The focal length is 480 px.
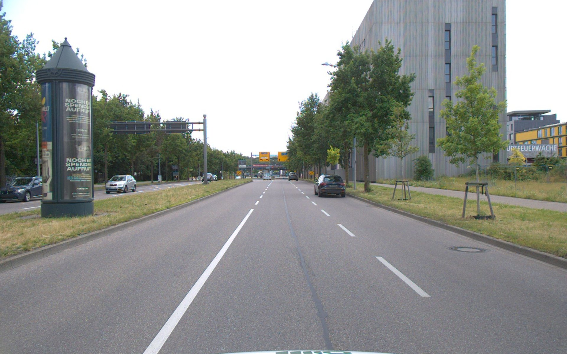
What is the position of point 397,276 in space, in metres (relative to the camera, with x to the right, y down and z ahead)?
(1.64, 1.47, 7.14)

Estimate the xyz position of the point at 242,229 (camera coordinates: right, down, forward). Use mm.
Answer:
(-1236, 1434, 12977)

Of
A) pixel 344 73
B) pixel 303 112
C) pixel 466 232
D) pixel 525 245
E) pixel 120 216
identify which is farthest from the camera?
pixel 303 112

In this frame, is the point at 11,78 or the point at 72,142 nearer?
the point at 72,142

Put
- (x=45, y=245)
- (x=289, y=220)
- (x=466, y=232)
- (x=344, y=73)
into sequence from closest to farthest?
(x=45, y=245)
(x=466, y=232)
(x=289, y=220)
(x=344, y=73)

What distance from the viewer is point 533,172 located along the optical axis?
196 feet

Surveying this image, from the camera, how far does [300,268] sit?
25.4 ft

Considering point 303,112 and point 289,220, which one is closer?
point 289,220

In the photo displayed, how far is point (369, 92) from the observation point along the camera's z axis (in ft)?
110

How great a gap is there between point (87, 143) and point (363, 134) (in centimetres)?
2035

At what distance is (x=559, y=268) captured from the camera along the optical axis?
7852mm

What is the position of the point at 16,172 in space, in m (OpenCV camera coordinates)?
(-30.83, -0.20, 54.18)

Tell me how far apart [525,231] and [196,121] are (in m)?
41.7

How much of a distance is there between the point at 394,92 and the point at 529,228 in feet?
75.3

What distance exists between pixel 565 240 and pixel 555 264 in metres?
2.28

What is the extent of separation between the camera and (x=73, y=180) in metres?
14.7

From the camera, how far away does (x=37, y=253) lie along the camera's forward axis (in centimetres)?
811

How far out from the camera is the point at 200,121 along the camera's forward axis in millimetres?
50100

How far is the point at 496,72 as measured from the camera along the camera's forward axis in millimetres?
64580

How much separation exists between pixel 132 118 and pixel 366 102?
33.0 meters

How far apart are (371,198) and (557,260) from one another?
17575 mm

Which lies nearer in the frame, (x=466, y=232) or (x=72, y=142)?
(x=466, y=232)

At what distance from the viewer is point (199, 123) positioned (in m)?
50.0
